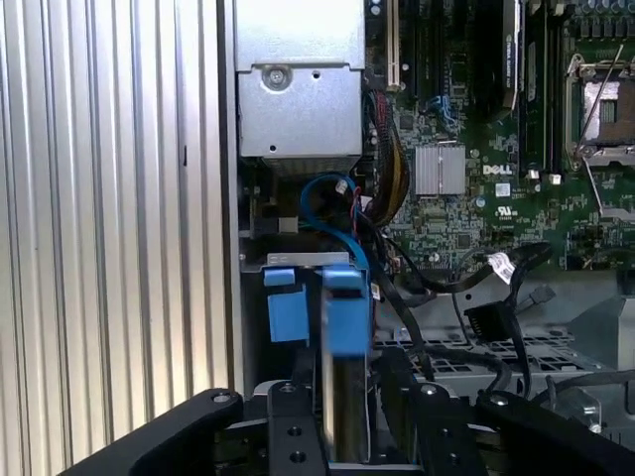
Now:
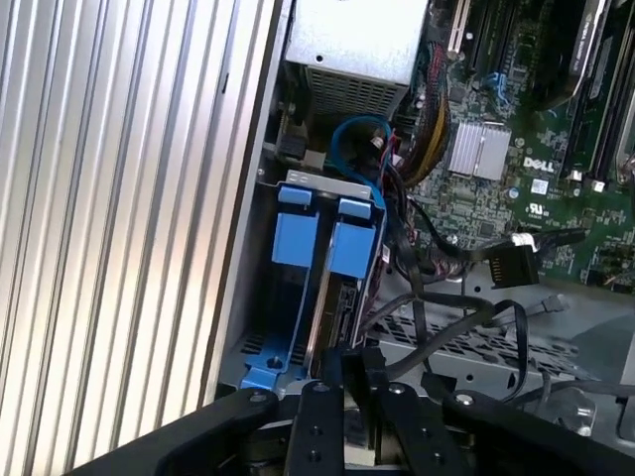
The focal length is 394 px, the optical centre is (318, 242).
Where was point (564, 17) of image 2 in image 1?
[487, 36]
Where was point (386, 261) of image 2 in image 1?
[377, 298]
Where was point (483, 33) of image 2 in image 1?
[417, 60]
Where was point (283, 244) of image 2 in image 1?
[278, 323]
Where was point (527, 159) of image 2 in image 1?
[485, 167]
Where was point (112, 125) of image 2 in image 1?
[84, 220]
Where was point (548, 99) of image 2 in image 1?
[491, 114]
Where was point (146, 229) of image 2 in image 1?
[140, 313]
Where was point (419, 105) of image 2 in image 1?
[373, 141]
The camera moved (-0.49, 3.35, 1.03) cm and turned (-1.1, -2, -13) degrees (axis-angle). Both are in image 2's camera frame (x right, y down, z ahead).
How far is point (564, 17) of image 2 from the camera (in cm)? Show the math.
Match in image 1: (487, 36)
Lens distortion: small
Corrected for the turn = (487, 36) rotated by (1.1, 2, 13) degrees = (549, 69)
Disparity in y = 69 - 17 = 52 px
Pixels from centre = 69 - 242 = -173 px
Depth = (focal length * move down - pixels from centre * move ahead) / disparity = (394 * 3.35 - (-173) * 1.03) / 52 = (1319.9 - (-178.19)) / 52 = 1498.09 / 52 = 28.8 cm
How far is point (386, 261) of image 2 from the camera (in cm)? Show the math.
Match in image 1: (377, 298)
Lens distortion: small
Corrected for the turn = (377, 298) rotated by (1.1, 2, 13) degrees = (378, 304)
Disparity in y = 304 - 261 = 43 px
Pixels from centre = 304 - 242 = 62 px
Depth = (focal length * move down - pixels from centre * move ahead) / disparity = (394 * 3.35 - 62 * 1.03) / 43 = (1319.9 - 63.86) / 43 = 1256.04 / 43 = 29.2 cm
